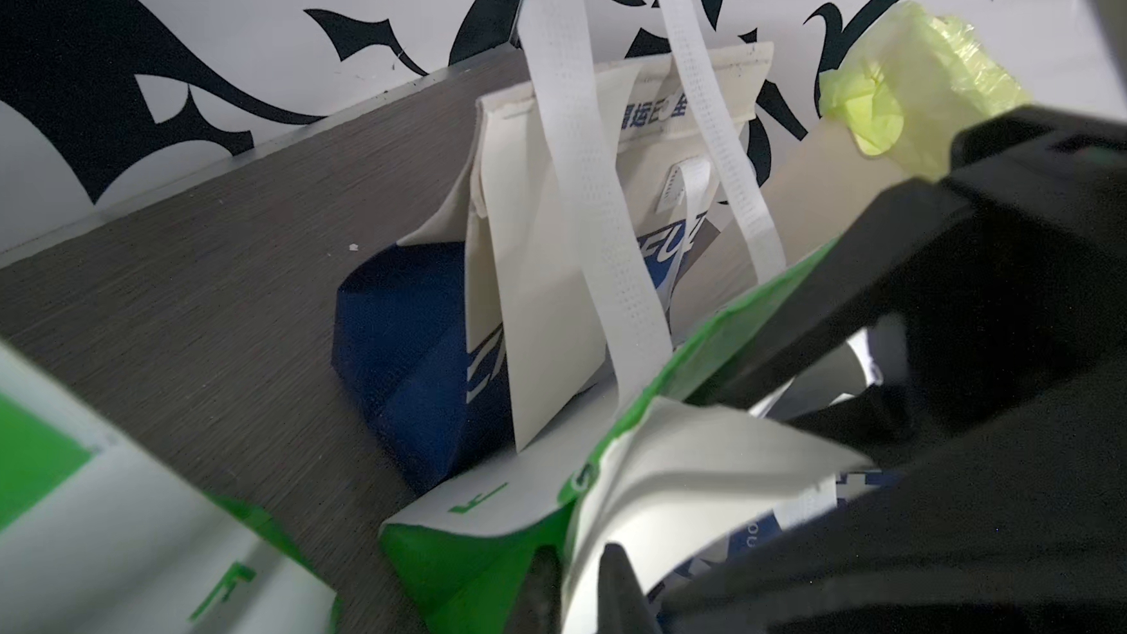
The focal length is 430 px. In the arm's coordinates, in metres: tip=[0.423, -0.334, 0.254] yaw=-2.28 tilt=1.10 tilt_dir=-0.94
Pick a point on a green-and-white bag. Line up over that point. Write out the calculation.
Green-and-white bag: at (138, 605)
Where the gripper would land: (573, 570)
Gap right in the picture ≈ -0.088 m
Gap up in the picture ≈ -0.005 m
Picture right, in the arm's axes = (cos(yaw), sin(yaw)) = (cos(-2.28), sin(-2.28)) = (-0.651, -0.759)
Picture up, in the arm's axes = (-sin(yaw), cos(yaw)) = (0.759, -0.651)
Move = gap right × picture right + gap up × picture up = -0.088 × (-0.651, -0.759) + (-0.005) × (0.759, -0.651) = (0.053, 0.070) m
Target = tip + move = (0.423, -0.334) + (0.053, 0.070) = (0.476, -0.264) m
Length of the move = √(0.053² + 0.070²) = 0.088 m
Lined up already (within 0.02 m)? 0.088 ≥ 0.02, so no
